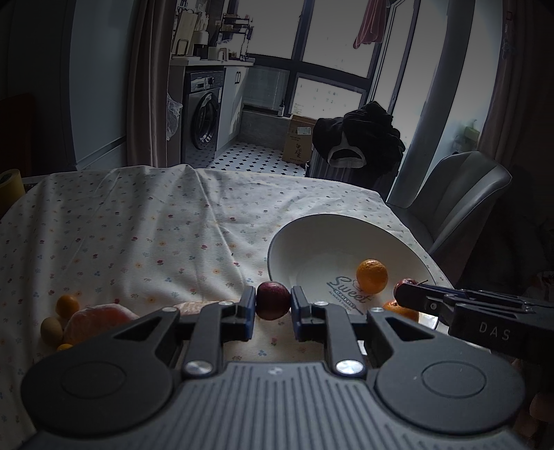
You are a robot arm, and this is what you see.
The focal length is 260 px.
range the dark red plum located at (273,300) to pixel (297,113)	2769 mm
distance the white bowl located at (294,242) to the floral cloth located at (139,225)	198 mm
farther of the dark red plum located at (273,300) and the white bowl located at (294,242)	The white bowl
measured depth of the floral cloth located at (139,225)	298 mm
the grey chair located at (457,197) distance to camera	888 mm
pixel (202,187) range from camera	412 mm
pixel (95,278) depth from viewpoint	230 mm
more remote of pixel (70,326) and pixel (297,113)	Pixel (297,113)
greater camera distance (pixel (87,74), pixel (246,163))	Pixel (246,163)
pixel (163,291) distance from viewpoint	239 mm
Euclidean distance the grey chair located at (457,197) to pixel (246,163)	1785 mm
